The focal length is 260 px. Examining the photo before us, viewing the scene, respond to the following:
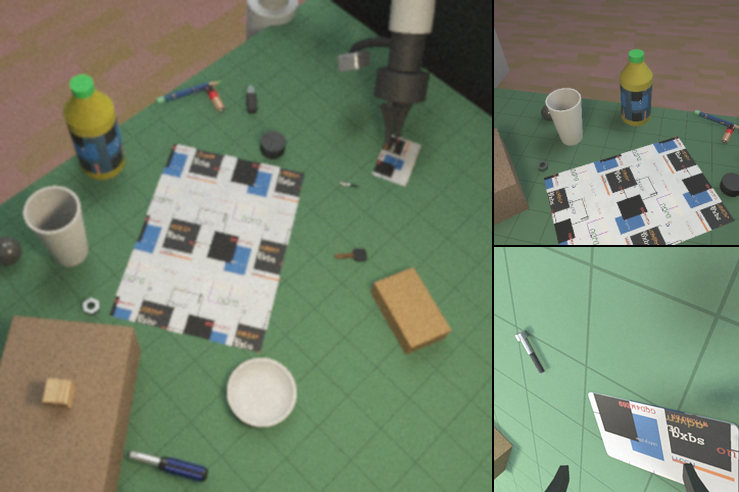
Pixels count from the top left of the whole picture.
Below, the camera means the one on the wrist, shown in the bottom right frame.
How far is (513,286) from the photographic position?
0.147 metres

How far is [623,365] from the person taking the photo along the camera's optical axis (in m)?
0.128

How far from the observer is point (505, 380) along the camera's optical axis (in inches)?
8.52

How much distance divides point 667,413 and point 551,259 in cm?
9.2

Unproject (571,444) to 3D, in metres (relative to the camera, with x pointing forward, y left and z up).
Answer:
(0.207, 0.035, -0.059)

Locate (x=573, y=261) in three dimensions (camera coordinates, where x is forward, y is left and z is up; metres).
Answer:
(0.114, 0.019, 0.047)

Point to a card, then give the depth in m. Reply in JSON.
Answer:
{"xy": [670, 442], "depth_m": 0.136}

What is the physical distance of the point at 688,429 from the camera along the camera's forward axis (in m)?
0.124

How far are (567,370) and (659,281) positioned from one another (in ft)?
0.277

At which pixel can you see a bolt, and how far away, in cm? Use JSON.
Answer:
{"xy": [529, 349], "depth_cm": 16.2}

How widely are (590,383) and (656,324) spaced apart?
0.203 ft

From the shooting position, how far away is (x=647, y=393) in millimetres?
129

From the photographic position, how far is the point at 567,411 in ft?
0.603

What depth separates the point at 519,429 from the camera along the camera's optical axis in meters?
0.255

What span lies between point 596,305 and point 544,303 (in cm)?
3.5

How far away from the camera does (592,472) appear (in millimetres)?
212
